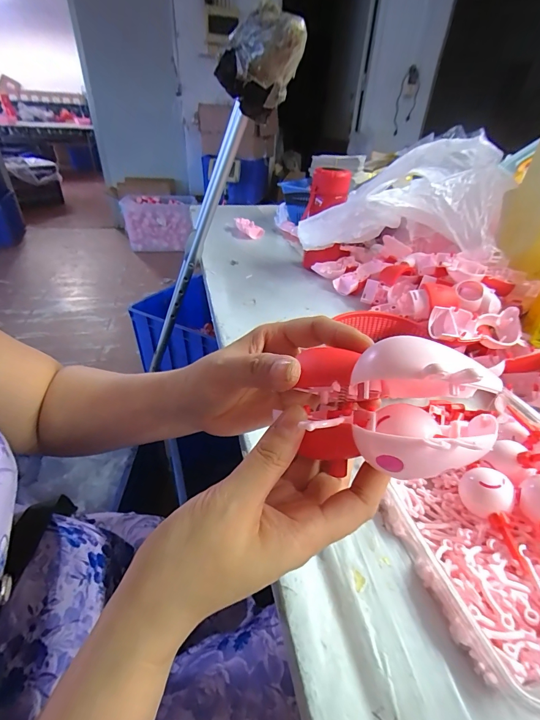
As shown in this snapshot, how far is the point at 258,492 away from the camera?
16.1 centimetres

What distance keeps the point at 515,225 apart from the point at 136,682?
0.70m

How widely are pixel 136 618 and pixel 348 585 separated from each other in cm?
13.8

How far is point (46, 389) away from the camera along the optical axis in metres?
0.33

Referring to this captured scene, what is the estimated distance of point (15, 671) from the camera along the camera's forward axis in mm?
239

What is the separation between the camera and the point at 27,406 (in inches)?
12.55

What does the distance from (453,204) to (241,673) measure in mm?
597

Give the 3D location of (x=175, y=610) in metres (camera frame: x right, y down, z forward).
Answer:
(-0.041, 0.108, 0.148)

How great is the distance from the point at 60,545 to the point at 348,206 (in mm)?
548

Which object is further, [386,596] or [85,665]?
[386,596]

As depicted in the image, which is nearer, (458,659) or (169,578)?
(169,578)

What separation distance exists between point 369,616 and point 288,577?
54mm

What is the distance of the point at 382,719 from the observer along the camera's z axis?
175mm

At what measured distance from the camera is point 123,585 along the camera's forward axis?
15.6 centimetres

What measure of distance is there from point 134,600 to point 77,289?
270.7 centimetres

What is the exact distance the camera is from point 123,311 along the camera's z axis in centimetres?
214.2

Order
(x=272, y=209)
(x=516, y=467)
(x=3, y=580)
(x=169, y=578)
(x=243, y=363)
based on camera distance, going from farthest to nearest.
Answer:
(x=272, y=209) > (x=516, y=467) > (x=3, y=580) > (x=243, y=363) > (x=169, y=578)

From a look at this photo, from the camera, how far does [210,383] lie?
0.22 meters

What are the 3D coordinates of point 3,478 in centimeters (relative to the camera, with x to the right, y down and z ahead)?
(-18.5, 8.2, 23.9)

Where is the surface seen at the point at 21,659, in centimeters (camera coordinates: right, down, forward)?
(-17.7, 21.3, 24.4)

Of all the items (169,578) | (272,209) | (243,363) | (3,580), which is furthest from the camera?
(272,209)

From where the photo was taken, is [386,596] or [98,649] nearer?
[98,649]

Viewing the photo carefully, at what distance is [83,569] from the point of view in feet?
1.07
